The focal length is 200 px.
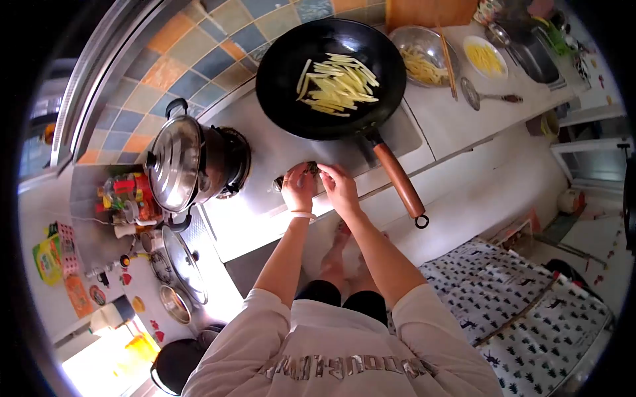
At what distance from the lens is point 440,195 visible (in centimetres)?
115.3

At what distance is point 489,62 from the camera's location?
0.401 meters

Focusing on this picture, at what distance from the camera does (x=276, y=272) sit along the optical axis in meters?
0.375

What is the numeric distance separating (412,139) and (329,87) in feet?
0.861

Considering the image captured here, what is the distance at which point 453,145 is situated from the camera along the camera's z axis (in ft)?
1.602

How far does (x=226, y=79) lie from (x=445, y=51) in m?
0.651

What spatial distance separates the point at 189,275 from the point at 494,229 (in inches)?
75.35

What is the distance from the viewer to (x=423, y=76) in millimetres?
449

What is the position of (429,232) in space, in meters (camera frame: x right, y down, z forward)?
(0.672, 0.192, 1.229)

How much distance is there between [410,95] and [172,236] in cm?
95.2

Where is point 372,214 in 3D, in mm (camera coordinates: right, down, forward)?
(247, 58, 1135)

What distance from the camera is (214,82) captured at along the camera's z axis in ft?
1.457

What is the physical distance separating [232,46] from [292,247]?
52.0cm

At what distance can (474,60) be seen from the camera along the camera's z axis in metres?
0.411

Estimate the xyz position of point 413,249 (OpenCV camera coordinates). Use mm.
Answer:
(587, 315, 1294)

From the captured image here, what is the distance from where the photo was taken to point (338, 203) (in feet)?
1.458

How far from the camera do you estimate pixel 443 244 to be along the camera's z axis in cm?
124.2
